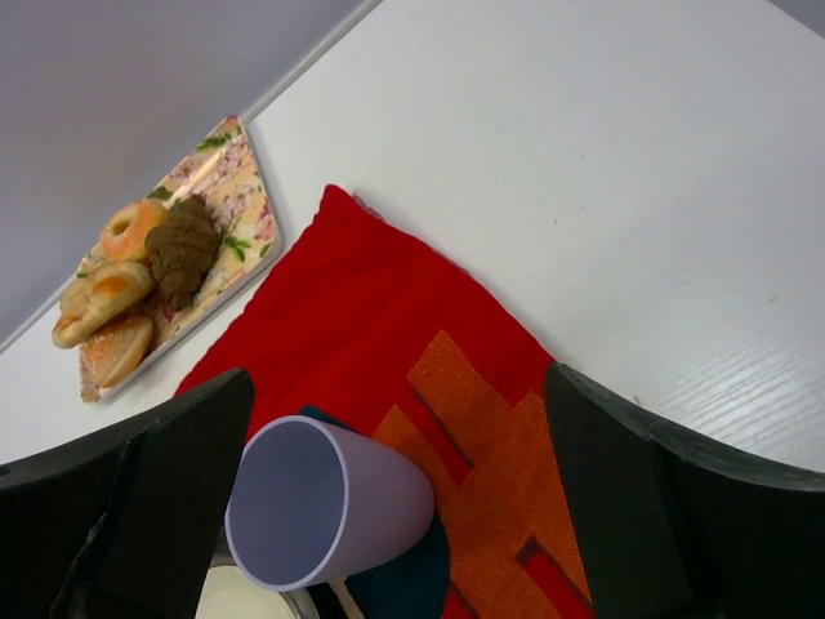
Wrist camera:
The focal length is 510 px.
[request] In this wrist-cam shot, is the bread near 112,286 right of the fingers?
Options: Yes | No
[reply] No
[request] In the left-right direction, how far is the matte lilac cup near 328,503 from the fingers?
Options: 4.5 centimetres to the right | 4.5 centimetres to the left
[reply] 4.5 centimetres to the left
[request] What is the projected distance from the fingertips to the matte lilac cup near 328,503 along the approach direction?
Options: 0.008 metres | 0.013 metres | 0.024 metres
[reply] 0.024 metres
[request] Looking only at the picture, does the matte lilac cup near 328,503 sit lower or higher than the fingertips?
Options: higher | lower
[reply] lower
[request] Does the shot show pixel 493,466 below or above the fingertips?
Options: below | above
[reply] below
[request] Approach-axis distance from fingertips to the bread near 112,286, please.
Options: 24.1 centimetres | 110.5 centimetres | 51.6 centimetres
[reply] 24.1 centimetres
